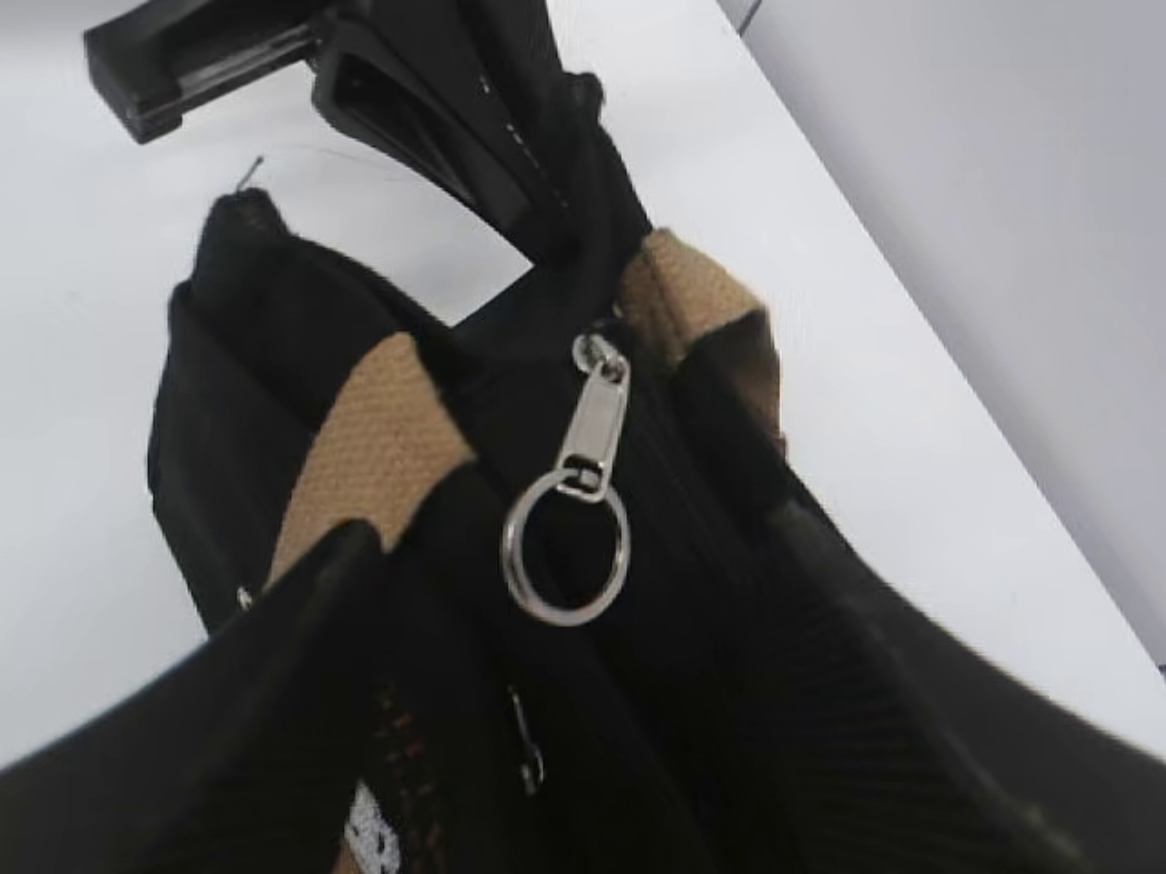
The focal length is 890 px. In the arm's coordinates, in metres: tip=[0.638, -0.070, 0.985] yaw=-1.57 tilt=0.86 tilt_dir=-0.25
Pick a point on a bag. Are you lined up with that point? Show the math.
Bag: at (434, 692)
Spot straight below the gripper: (545, 612)
Error right in the picture ~ -0.014 m
Error up in the picture ~ -0.010 m
Picture right, in the arm's axes = (cos(yaw), sin(yaw)) = (cos(-1.57), sin(-1.57)) = (0.001, -1.000)
Picture up, in the arm's axes = (-sin(yaw), cos(yaw)) = (1.000, 0.001)
Move = error right * picture right + error up * picture up = -0.014 * (0.001, -1.000) + (-0.010) * (1.000, 0.001) = (-0.010, 0.014) m
Goal = tip + move = (0.638, -0.070) + (-0.010, 0.014) = (0.628, -0.056) m
Distance to move = sqrt((-0.010)**2 + 0.014**2) = 0.017 m
Lined up (within 0.02 m)? 0.017 < 0.02, so yes
